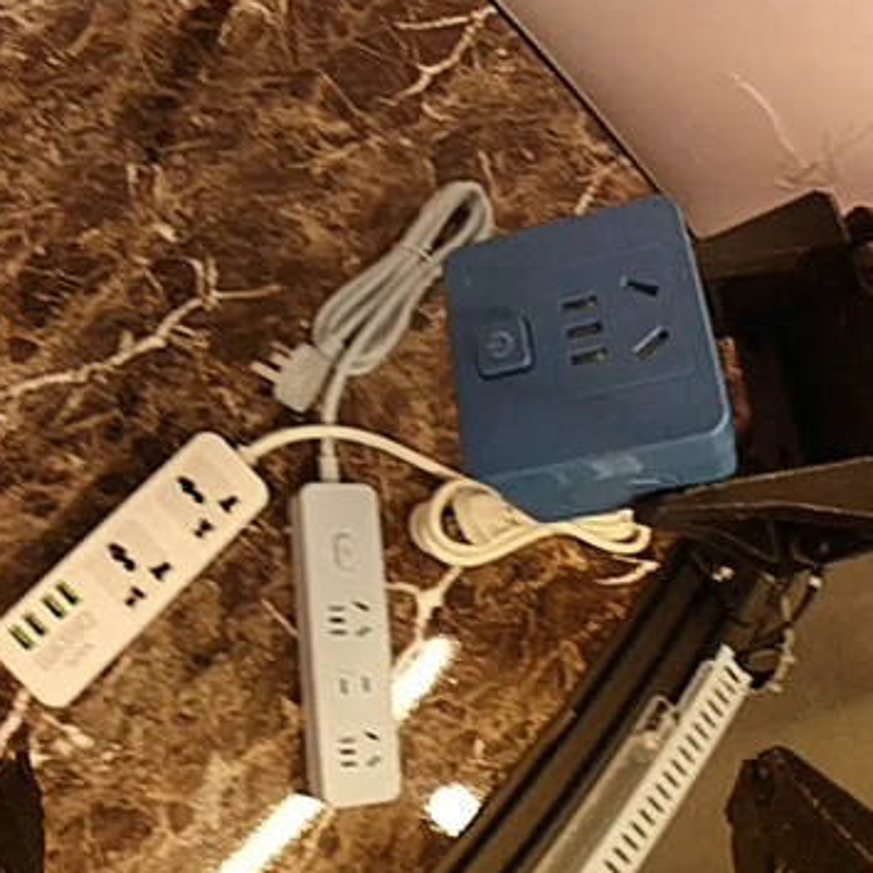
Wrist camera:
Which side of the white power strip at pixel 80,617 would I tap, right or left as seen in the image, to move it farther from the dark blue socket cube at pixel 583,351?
Right.
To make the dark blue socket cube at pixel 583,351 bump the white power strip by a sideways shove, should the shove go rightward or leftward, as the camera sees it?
Leftward.
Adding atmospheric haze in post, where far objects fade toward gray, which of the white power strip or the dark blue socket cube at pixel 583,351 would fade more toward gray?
The white power strip.
